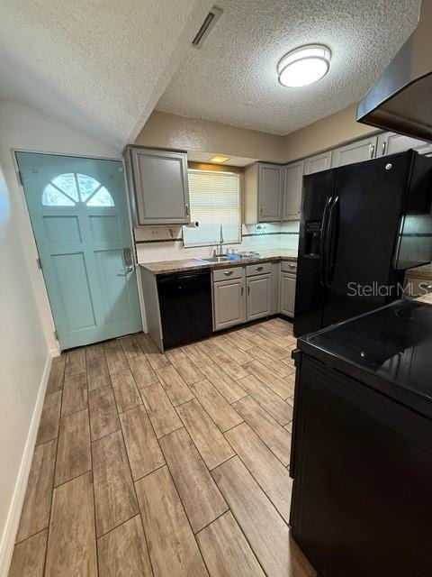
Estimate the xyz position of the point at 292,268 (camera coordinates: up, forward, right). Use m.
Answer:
(0.27, 3.02, 1.00)

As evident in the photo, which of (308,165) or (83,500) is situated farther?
(308,165)

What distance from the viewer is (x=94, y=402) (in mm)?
1884

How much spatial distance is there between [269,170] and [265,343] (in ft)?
7.83

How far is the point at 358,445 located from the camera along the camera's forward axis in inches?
26.0

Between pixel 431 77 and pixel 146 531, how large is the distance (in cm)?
192

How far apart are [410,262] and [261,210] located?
75.8 inches

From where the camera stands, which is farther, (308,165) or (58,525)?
(308,165)

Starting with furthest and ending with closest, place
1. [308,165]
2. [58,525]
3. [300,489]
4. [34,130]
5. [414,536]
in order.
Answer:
1. [308,165]
2. [34,130]
3. [58,525]
4. [300,489]
5. [414,536]

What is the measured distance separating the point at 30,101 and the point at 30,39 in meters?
1.06

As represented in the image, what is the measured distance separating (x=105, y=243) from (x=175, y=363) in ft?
5.18

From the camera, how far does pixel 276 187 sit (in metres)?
3.36

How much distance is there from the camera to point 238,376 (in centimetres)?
213

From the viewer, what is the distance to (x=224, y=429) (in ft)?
5.18

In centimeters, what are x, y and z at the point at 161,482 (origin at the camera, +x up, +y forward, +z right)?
(-107, 127, -30)

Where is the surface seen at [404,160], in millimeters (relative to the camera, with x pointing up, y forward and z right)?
(921, 1658, 1364)

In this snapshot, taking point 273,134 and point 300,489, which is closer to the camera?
point 300,489

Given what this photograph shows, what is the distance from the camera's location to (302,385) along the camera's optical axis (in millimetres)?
810

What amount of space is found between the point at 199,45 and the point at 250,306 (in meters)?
2.47

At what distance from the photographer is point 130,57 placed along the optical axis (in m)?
1.21

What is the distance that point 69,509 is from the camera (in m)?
1.15

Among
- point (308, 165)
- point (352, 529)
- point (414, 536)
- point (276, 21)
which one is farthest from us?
point (308, 165)

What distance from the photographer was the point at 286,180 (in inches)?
133
